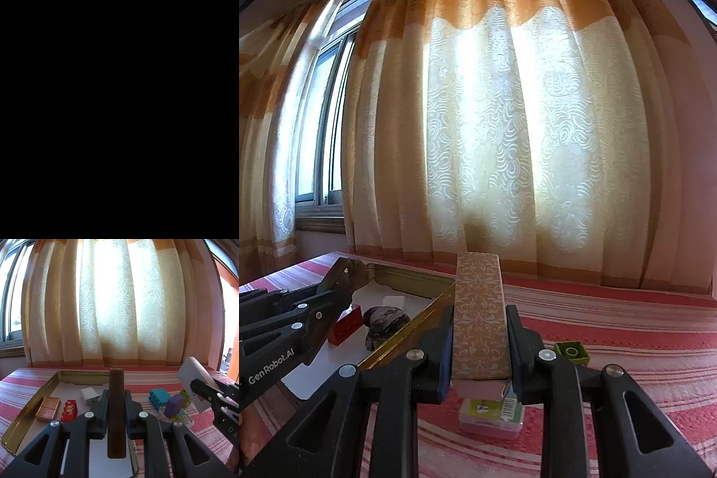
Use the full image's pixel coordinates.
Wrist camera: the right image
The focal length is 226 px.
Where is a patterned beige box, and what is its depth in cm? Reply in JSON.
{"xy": [480, 313], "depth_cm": 10.5}
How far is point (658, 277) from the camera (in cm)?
41.0
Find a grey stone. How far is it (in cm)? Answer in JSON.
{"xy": [386, 323], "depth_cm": 22.7}
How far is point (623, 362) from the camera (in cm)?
22.1
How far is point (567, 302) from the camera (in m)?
0.40
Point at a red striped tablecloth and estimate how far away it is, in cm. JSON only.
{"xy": [642, 349], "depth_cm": 23.8}
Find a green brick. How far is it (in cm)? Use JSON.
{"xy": [571, 351], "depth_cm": 20.6}
